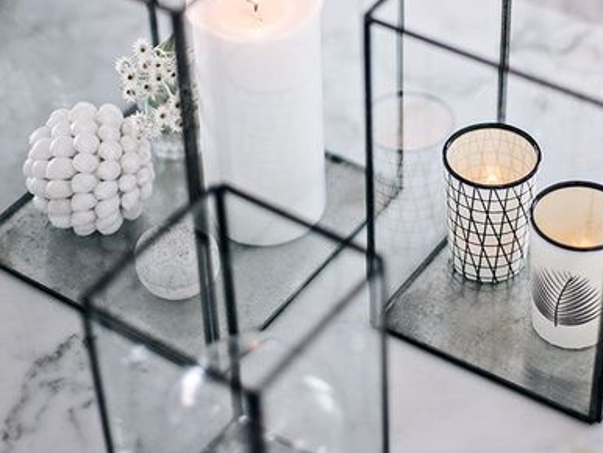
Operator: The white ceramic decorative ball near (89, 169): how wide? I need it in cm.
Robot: 7.3 cm
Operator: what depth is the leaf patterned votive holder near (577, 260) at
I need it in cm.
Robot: 134.8 cm
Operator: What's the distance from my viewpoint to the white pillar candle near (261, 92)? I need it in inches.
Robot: 55.4 in
